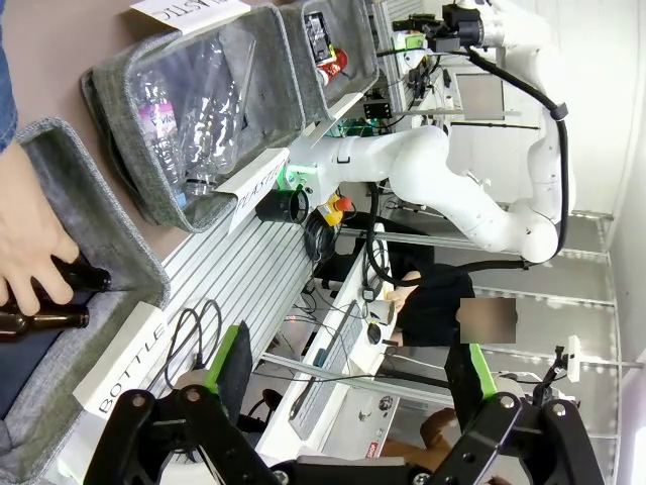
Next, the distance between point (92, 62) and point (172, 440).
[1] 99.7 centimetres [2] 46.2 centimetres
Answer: 2
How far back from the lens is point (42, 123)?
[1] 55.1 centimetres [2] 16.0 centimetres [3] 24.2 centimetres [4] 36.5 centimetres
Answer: 3
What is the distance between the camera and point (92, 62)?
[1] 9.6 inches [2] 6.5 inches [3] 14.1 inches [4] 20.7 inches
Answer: 3
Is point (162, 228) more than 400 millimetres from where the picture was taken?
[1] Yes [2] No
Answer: 1
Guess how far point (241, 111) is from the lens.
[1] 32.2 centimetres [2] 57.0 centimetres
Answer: 2
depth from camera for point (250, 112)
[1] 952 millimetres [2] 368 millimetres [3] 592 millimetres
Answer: 3
